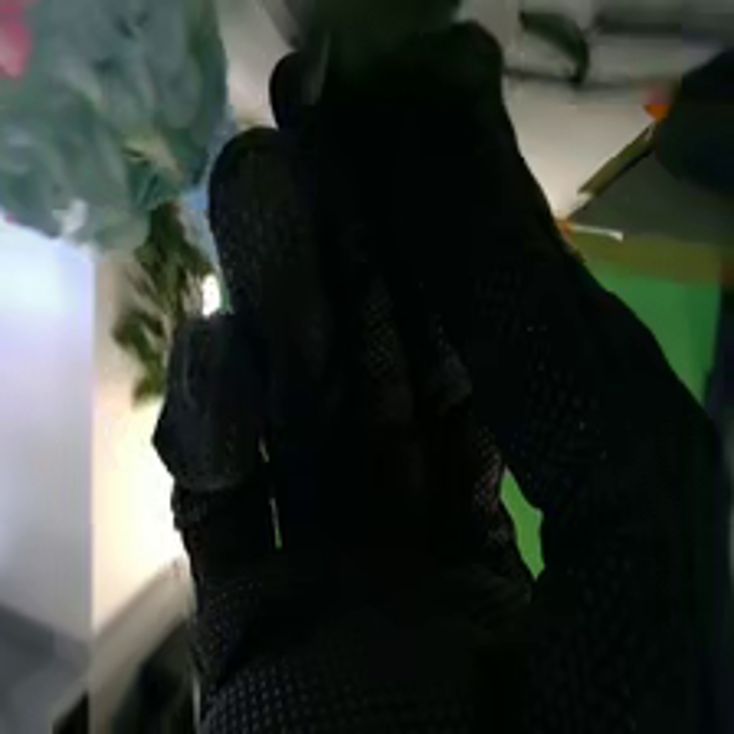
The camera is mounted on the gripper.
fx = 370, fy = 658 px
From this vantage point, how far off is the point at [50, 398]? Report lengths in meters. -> 2.52 meters.
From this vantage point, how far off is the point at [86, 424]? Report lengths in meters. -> 2.50 meters.
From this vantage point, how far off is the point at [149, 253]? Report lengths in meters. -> 2.72 meters.
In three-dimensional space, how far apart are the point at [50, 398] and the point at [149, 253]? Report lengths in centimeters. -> That's roughly 84 centimeters.
